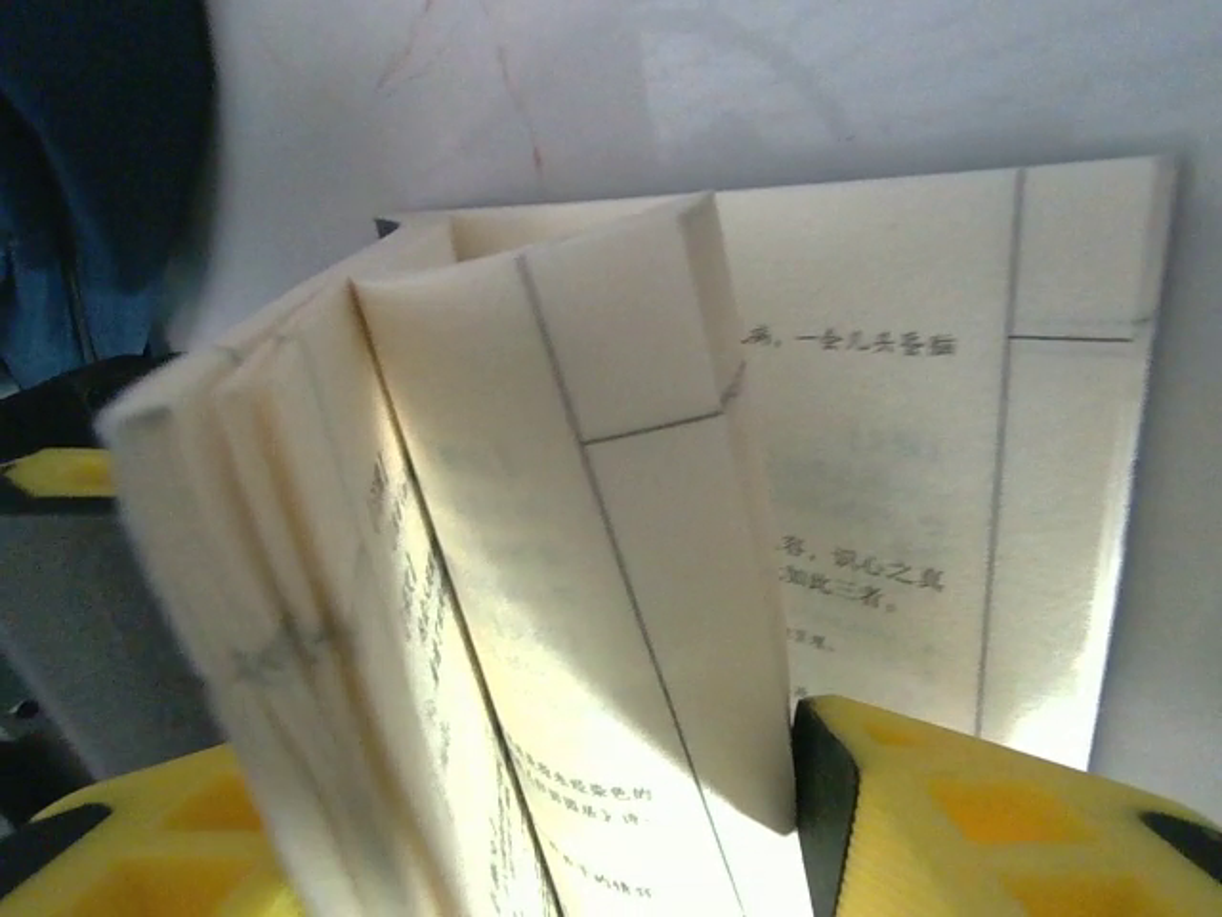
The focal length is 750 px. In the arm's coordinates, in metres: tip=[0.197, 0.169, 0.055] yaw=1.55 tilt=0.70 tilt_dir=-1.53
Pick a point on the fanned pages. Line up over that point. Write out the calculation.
Fanned pages: at (575, 575)
Going straight down, the gripper lands at: (617, 727)
Offset right in the image ≈ -0.001 m
Offset up in the image ≈ 0.027 m
Image right, in the arm's axes = (cos(yaw), sin(yaw)) = (cos(1.55), sin(1.55)) = (0.021, 1.000)
Image up, in the arm's axes = (-sin(yaw), cos(yaw)) = (-1.000, 0.021)
Move = offset right × image right + offset up × image up = -0.001 × (0.021, 1.000) + 0.027 × (-1.000, 0.021) = (-0.027, 0.000) m
Target = tip + move = (0.197, 0.169) + (-0.027, 0.000) = (0.170, 0.169) m
Length of the move = √((-0.027)² + 0.000²) = 0.027 m
Lined up before moving (within 0.02 m)? 0.027 ≥ 0.02, so no
